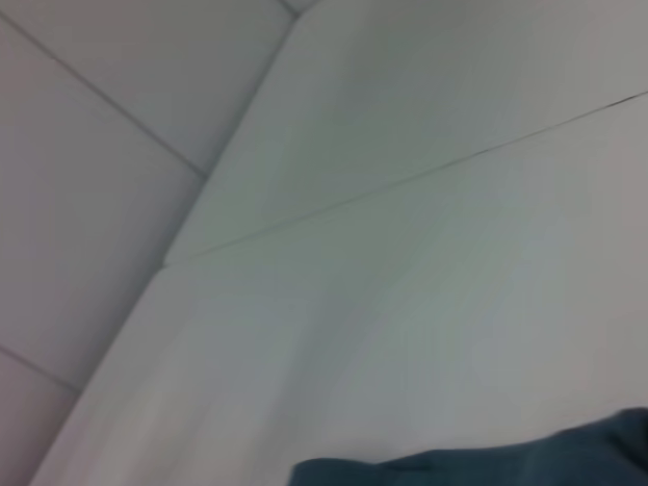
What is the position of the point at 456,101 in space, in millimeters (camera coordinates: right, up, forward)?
(126, 135, 603)

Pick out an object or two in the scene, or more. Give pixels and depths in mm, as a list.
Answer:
- blue shirt (489,467): 302 mm

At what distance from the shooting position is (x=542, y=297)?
37.5 cm

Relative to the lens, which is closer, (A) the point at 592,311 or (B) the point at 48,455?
(A) the point at 592,311

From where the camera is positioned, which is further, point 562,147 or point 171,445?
point 171,445

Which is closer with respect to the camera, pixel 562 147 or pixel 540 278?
pixel 540 278

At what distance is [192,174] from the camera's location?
107.2 cm

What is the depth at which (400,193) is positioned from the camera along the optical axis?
1.879 ft

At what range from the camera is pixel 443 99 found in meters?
0.623

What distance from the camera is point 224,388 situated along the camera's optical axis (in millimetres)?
589

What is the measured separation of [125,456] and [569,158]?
51.4cm

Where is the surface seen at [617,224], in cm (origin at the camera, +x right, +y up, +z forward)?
(17.0, 1.1, 36.8)

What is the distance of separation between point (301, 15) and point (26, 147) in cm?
58.9

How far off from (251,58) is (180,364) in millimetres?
674

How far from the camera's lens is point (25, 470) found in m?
0.865

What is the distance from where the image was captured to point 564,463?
0.889 feet

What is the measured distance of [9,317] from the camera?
87.3cm

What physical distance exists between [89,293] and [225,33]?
1.706 ft
